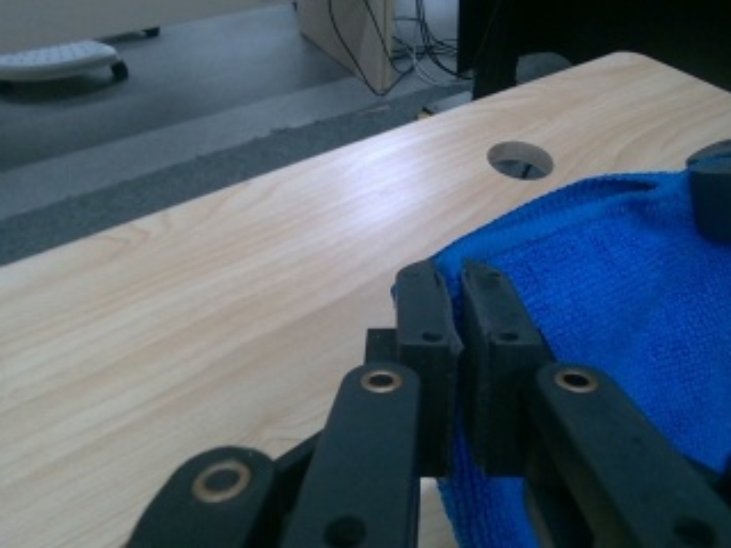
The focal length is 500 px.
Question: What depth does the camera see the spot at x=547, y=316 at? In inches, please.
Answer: 4.3 inches

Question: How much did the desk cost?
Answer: Can't tell from the photo.

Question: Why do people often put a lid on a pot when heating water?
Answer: A lid keeps heat in, so the water boils sooner.

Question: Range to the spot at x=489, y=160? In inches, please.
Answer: 14.3 inches

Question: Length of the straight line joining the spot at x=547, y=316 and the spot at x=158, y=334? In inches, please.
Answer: 8.2 inches

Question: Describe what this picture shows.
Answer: A black gripper is pinching the edge of a blue towel over a light wood-grain desk, with a grey floor and some cables in the background.

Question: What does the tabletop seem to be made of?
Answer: Wood or wood-effect laminate.

